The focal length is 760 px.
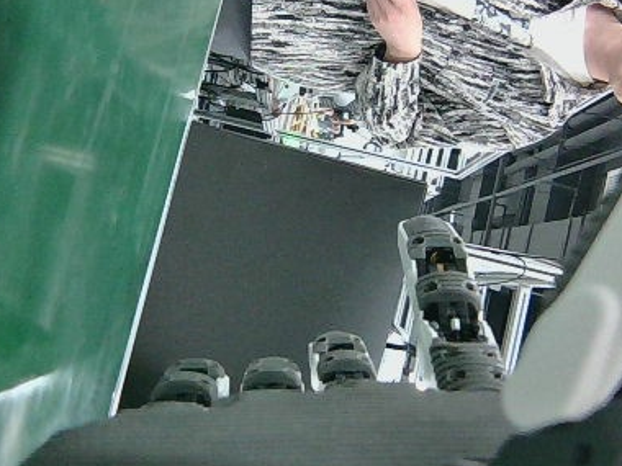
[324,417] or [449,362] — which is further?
[449,362]

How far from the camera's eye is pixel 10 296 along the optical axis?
146mm

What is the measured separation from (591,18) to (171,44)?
130.1cm

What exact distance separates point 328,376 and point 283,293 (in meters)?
0.358

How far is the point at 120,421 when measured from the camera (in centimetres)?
10.7

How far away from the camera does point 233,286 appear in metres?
0.604

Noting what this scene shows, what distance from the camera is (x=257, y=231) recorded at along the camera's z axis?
0.593 meters

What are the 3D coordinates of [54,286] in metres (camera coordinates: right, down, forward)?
(-0.058, 0.012, 0.173)

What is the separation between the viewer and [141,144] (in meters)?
0.220

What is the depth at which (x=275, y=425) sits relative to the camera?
10.7 cm

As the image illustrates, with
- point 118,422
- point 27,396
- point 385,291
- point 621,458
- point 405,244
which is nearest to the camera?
point 621,458

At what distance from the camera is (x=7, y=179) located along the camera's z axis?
13.0 cm

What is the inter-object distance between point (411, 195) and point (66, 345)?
1.350 feet

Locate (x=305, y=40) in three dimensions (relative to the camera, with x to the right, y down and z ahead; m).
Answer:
(-0.010, -0.343, 1.332)

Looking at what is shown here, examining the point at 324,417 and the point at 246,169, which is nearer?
the point at 324,417

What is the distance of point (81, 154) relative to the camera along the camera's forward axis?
6.55 inches

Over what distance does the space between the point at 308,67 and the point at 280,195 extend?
0.831 meters

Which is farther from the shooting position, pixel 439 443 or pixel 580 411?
pixel 439 443

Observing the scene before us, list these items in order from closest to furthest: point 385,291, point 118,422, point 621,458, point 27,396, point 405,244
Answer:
point 621,458, point 118,422, point 27,396, point 405,244, point 385,291

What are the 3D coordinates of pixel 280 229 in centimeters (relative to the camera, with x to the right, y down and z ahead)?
(-2.4, -0.3, 59.0)

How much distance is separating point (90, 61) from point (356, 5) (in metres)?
1.207

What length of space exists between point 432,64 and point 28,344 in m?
1.270

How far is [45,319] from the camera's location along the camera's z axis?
17.2 cm
